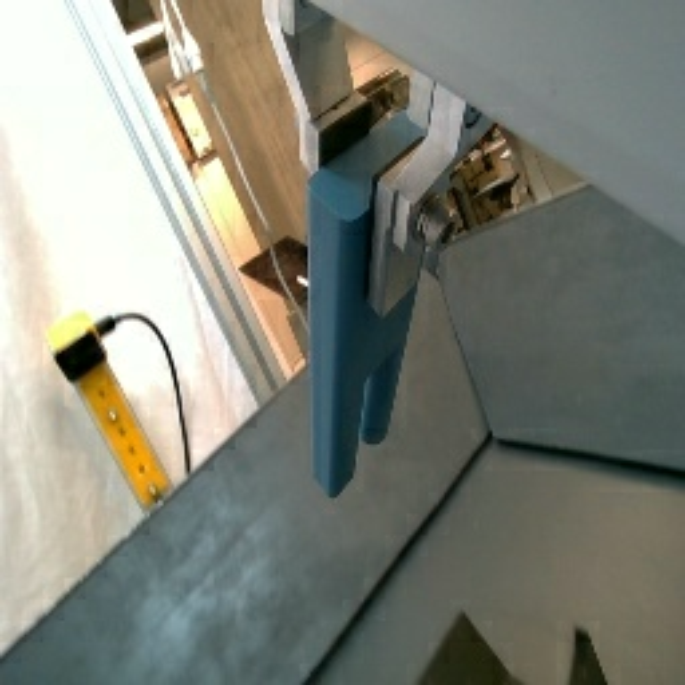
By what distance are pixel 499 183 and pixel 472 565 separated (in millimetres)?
2488

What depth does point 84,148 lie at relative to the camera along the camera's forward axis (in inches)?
20.10

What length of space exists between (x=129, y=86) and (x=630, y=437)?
2.025 ft

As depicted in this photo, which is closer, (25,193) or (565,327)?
(565,327)

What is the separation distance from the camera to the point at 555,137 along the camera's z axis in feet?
0.204

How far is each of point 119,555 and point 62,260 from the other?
0.873 ft

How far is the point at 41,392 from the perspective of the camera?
0.473 m

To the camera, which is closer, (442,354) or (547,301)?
(547,301)

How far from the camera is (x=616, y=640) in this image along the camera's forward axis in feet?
0.855

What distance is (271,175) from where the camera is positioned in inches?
122.89

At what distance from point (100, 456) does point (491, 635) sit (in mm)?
460

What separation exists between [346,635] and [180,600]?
160 millimetres

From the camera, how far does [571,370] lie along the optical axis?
401mm

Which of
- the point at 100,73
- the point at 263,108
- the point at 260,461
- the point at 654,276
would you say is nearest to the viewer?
the point at 654,276

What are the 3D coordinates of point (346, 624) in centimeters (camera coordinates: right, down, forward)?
(1.1, 19.4, 38.6)

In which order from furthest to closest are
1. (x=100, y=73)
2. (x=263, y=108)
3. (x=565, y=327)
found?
(x=263, y=108), (x=100, y=73), (x=565, y=327)

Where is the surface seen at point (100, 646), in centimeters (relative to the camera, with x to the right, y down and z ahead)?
(-21.5, 20.7, 38.1)

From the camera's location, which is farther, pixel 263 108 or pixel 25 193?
pixel 263 108

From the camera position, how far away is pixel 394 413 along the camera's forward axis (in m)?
0.499

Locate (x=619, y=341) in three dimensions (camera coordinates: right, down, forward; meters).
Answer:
(0.250, -0.003, 0.365)

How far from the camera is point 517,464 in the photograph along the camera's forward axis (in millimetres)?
427

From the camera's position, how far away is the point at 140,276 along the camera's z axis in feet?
1.738

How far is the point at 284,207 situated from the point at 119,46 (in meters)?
2.669
